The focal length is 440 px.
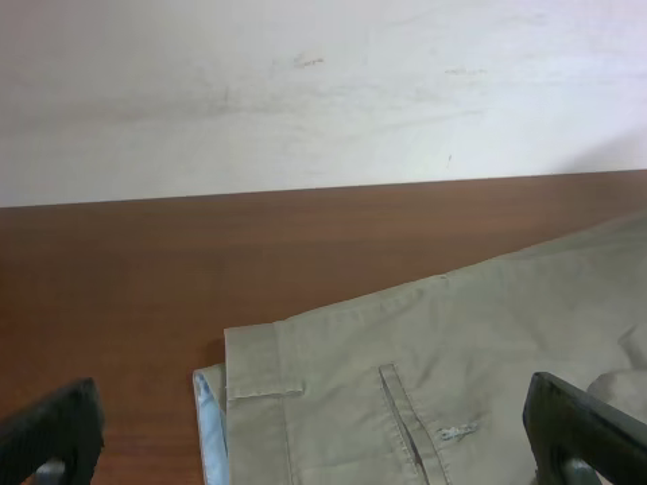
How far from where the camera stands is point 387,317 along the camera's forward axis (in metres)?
0.379

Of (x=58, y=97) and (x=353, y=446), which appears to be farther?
(x=58, y=97)

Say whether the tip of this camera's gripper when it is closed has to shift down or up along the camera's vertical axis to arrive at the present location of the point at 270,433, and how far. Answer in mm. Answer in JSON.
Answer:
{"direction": "down", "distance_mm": 92}

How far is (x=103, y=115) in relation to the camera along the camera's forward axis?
1.950ft

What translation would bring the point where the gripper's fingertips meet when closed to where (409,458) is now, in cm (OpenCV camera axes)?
(5.5, 10.0, 17.4)

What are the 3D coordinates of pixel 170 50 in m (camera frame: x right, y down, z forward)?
(-0.194, -0.244, 0.550)

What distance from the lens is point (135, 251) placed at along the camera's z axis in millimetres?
520

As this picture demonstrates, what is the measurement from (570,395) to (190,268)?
43.6 cm

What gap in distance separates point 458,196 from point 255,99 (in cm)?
29.7

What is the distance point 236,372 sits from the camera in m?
0.336

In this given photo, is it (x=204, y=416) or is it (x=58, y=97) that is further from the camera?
(x=58, y=97)

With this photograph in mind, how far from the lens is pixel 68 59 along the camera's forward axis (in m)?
0.560

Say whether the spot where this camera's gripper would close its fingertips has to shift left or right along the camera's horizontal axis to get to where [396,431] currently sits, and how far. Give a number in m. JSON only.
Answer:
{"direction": "right", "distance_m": 0.050}

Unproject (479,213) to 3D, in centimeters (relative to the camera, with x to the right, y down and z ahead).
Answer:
(18.8, -3.5, 53.1)

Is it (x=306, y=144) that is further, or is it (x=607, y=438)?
(x=306, y=144)

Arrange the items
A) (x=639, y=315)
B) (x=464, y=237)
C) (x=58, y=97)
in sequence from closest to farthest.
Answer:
(x=639, y=315) < (x=464, y=237) < (x=58, y=97)

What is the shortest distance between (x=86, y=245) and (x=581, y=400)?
22.68 inches

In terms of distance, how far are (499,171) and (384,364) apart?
0.394 meters

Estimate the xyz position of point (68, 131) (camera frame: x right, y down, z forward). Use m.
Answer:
(-0.359, -0.157, 0.607)

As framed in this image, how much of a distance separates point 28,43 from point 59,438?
2.118 ft

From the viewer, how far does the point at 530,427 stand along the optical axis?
94 mm

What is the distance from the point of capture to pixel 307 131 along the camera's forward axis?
0.596 metres

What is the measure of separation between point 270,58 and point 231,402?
0.422 m

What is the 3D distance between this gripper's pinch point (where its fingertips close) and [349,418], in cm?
21.9

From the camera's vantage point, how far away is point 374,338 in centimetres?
35.9

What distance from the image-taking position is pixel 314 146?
60.6cm

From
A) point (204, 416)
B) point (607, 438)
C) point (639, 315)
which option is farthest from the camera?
point (639, 315)
